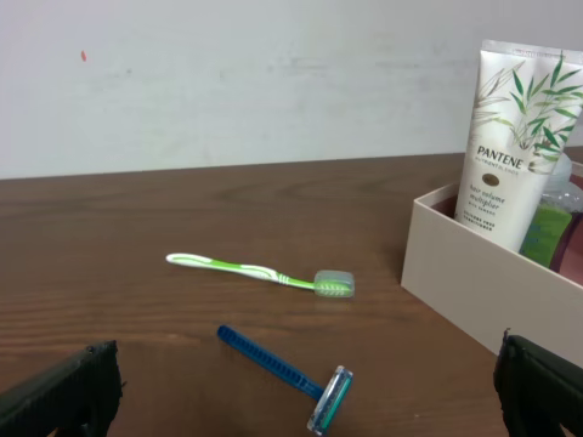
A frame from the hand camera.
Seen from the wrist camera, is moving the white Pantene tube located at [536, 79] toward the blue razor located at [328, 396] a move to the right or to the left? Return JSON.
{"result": "left"}
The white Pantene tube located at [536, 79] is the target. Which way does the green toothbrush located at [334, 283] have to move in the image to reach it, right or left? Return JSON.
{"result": "right"}
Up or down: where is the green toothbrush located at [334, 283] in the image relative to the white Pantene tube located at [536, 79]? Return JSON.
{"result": "down"}
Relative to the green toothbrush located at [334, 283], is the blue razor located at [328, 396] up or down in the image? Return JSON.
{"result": "down"}
